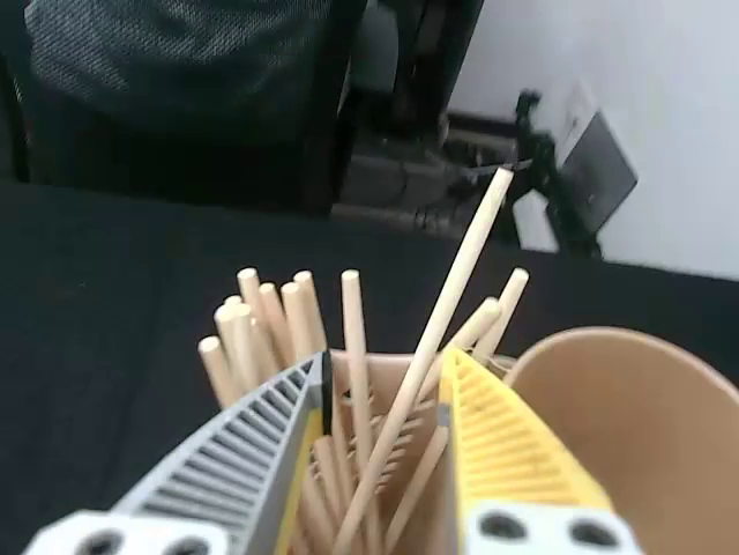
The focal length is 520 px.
### Between the spot at (437,199) and the spot at (27,517), which is at greater depth?
Options: the spot at (27,517) | the spot at (437,199)
the spot at (437,199)

### the depth at the spot at (91,261)?
Options: 0.725m | 0.350m
0.350m

### Looking at this photo, would you say the spot at (432,215) is nearer to the camera than the spot at (213,518)?
Options: Yes | No
No

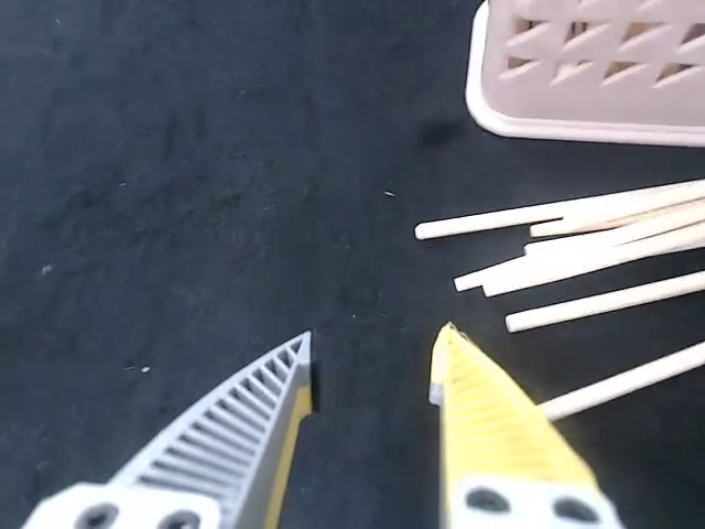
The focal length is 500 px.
### Between the spot at (565,251) and the spot at (94,18), which is at greater depth?
Options: the spot at (94,18) | the spot at (565,251)
the spot at (94,18)

### the depth at the spot at (574,211)?
Options: 0.175m | 0.080m
0.175m

### Looking at this photo, would you say the spot at (458,389) is nearer to the camera than the spot at (557,452)?
Options: Yes | No
No

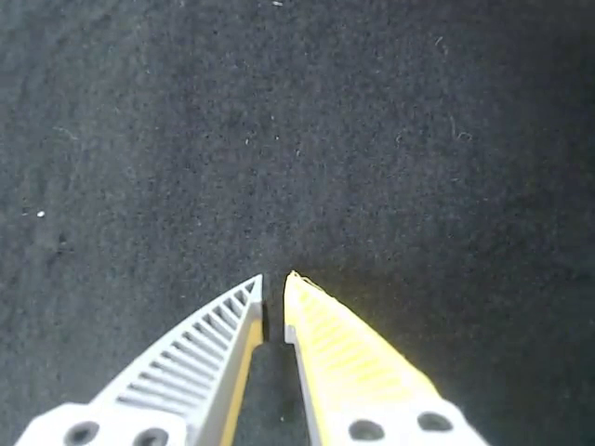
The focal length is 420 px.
### the depth at the spot at (358,203)?
Options: 0.771m | 0.429m | 0.239m | 0.133m
0.133m

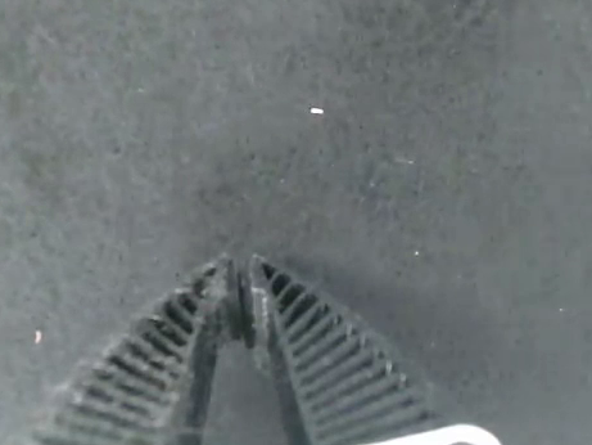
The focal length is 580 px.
### the depth at the spot at (409,239)?
Options: 0.047m | 0.139m | 0.097m | 0.068m
0.139m

